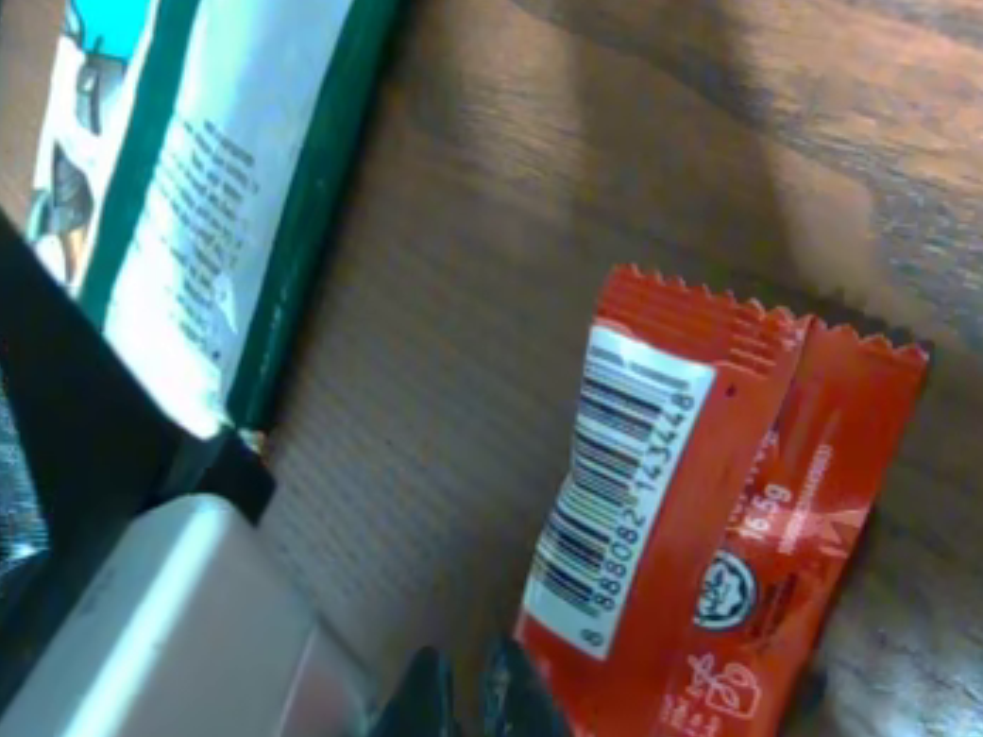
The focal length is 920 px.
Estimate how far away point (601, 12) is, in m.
0.115
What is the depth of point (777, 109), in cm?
9.6
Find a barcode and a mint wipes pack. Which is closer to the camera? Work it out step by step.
Barcode: at (641, 384), depth ≈ 10.4 cm
Mint wipes pack: at (225, 18), depth ≈ 16.5 cm
Comparison: 10.4 < 16.5
Answer: barcode
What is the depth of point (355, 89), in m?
0.149
